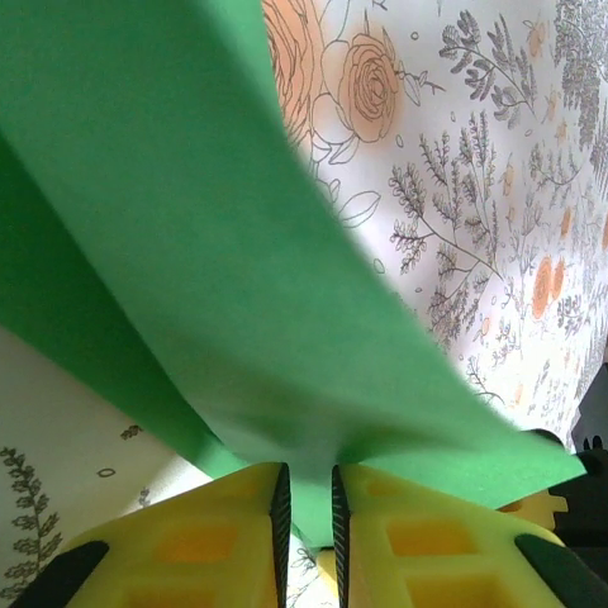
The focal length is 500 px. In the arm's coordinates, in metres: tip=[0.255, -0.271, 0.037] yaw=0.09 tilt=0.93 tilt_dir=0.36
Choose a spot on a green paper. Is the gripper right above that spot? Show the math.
Green paper: at (71, 88)
Where the gripper would land: (245, 456)
Gap right in the image ≈ -0.030 m
Gap up in the image ≈ 0.069 m
Image right, in the arm's axes = (cos(yaw), sin(yaw)) = (cos(0.09), sin(0.09)) = (0.996, 0.090)
Image up, in the arm's axes = (-sin(yaw), cos(yaw)) = (-0.090, 0.996)
Move = gap right × image right + gap up × image up = -0.030 × (0.996, 0.090) + 0.069 × (-0.090, 0.996) = (-0.036, 0.066) m
Target = tip + move = (0.255, -0.271) + (-0.036, 0.066) = (0.219, -0.205) m
Length of the move = √((-0.036)² + 0.066²) = 0.075 m
Lined up (within 0.02 m)? 0.075 ≥ 0.02, so no
